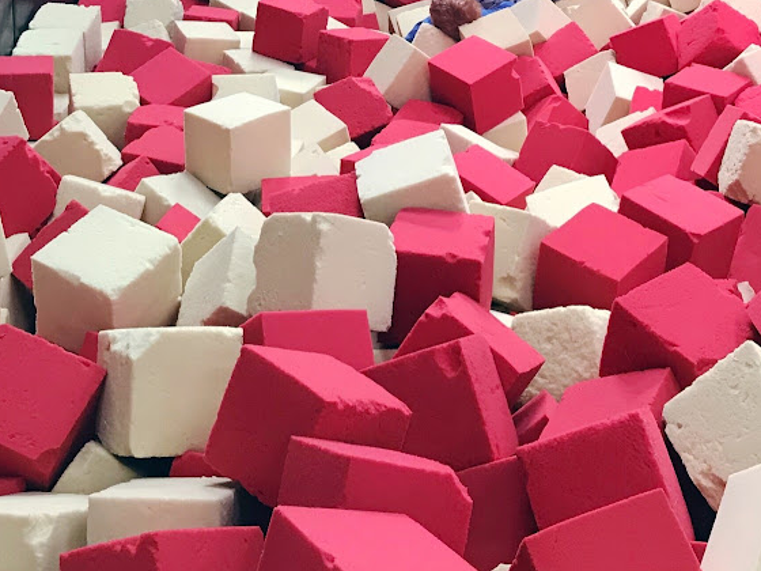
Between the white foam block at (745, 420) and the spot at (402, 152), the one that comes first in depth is the white foam block at (745, 420).
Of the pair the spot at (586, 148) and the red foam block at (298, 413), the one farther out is the spot at (586, 148).
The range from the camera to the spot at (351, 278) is 2.38 meters.
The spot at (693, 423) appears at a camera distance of 2.21 meters.
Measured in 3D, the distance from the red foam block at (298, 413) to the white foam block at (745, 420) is 0.65 meters.
